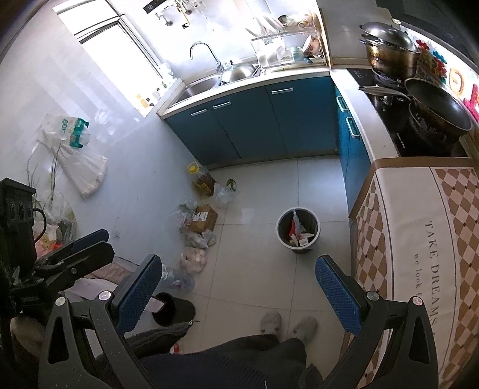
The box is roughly 0.6ft across.
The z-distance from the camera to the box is 4.5ft.
